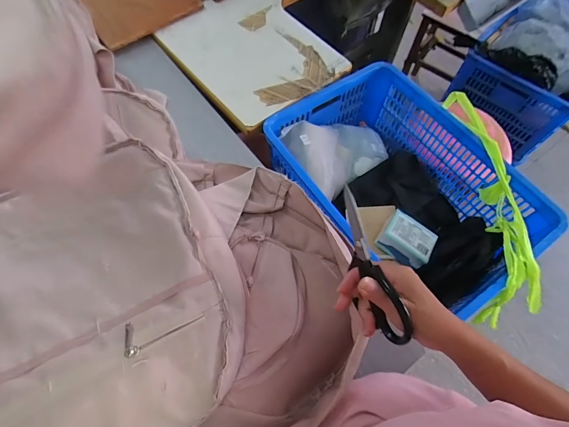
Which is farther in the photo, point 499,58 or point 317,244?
point 499,58

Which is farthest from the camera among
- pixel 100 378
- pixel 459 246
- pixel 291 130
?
pixel 291 130

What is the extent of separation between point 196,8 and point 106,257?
2.796 feet

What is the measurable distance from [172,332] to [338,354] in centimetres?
24.2

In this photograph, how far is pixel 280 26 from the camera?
0.941 metres

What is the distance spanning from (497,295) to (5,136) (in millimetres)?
753

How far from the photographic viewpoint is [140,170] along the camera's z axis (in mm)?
449

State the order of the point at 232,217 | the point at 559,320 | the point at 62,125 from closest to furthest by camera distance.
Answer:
the point at 62,125 → the point at 232,217 → the point at 559,320

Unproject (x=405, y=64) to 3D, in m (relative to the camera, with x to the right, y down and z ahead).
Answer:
(0.584, -0.721, 1.629)

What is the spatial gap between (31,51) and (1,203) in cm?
30.5

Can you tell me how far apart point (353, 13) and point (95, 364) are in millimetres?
1341

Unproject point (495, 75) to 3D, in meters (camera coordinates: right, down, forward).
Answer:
(0.689, -0.452, 1.105)

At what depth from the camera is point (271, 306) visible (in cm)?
45.9

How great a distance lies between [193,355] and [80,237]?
209 mm

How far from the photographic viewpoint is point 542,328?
1.315 m

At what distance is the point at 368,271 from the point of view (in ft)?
1.198

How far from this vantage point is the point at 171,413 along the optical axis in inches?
13.12

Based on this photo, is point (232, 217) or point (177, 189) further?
point (232, 217)

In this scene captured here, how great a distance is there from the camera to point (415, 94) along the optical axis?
87.5 cm

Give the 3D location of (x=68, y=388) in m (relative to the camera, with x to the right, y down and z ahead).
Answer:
(-0.210, 0.170, 0.327)

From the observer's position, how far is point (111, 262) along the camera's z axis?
0.403 meters

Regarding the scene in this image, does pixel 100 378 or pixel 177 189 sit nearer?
pixel 100 378

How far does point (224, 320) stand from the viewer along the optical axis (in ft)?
1.238
